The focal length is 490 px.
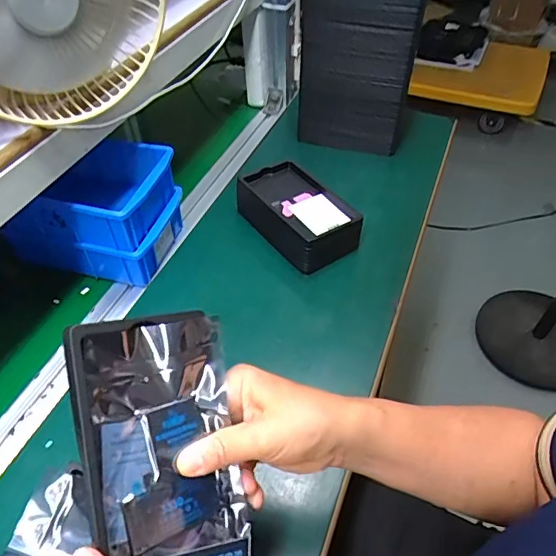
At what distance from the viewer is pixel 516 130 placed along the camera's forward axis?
1.905m

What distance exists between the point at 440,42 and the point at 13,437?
2105mm

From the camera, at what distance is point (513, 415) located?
0.400 m

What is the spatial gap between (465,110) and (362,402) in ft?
5.873

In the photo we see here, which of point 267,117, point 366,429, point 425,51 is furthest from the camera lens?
point 425,51

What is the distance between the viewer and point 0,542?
1.307ft

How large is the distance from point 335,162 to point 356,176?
5.9 cm

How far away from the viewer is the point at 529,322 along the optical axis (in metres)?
1.336

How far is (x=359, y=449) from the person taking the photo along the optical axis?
34.0 centimetres

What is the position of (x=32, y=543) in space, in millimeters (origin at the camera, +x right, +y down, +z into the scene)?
(-200, 217, 398)

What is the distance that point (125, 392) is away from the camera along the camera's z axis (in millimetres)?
311

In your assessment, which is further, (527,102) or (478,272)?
(527,102)

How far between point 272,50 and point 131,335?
67.6cm

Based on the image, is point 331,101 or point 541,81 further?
point 541,81

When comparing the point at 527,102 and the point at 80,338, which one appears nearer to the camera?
the point at 80,338

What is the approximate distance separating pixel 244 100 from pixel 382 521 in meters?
0.734

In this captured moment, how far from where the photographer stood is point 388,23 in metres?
0.636

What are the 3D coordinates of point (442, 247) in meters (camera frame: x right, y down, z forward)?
(0.403, -0.074, 1.197)

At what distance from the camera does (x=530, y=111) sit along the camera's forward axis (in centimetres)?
191.1

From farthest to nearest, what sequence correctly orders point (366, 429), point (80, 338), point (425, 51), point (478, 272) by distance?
point (425, 51) > point (478, 272) > point (366, 429) > point (80, 338)

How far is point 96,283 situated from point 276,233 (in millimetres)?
235

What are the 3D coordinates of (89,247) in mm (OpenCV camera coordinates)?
(-220, -35, 569)

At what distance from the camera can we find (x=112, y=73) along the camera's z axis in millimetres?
472
